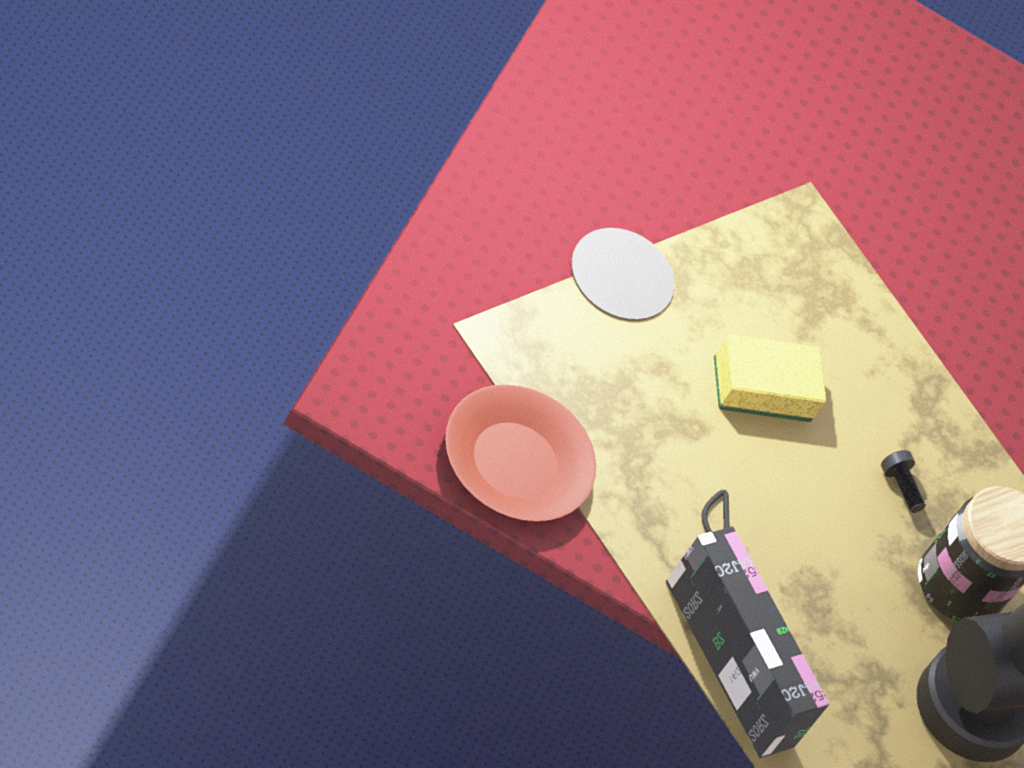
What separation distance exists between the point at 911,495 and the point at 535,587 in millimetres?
686

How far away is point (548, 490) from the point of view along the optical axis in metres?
3.807

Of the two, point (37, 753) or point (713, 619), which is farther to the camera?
point (37, 753)

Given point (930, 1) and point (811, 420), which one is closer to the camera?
point (811, 420)

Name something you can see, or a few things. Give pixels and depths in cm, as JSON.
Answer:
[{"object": "bolt", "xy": [904, 478], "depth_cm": 392.8}, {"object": "sponge", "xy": [769, 378], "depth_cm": 391.6}]

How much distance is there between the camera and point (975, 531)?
12.479 feet

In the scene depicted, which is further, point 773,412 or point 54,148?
point 54,148

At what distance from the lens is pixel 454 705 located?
4392 millimetres

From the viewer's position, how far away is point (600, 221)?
400.3 centimetres

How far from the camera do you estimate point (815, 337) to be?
401.0 centimetres

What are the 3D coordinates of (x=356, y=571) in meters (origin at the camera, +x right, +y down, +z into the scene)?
(-0.161, 0.194, 4.441)

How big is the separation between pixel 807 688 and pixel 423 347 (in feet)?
1.558

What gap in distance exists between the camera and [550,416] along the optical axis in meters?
3.841

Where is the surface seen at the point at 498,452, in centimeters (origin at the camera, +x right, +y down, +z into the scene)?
(-1.2, 6.1, 381.1)

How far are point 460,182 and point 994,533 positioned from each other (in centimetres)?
59.5

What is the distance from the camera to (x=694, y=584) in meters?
3.760

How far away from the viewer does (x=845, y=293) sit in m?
4.052

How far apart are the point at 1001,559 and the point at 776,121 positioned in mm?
564
